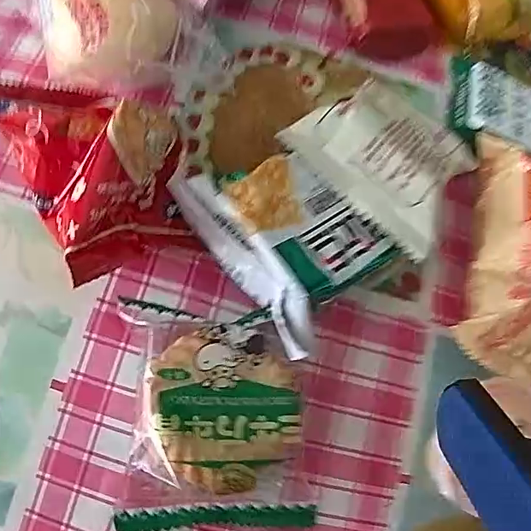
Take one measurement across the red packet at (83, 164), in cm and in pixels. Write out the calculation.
Actual size ≈ 5.1 cm
Endpoints: (27, 182), (177, 135)
Size in the image = √((177 − 27)² + (182 − 135)²) = 157 px
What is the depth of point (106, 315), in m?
0.182
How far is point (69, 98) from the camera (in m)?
0.164
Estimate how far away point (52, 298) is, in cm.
18.2
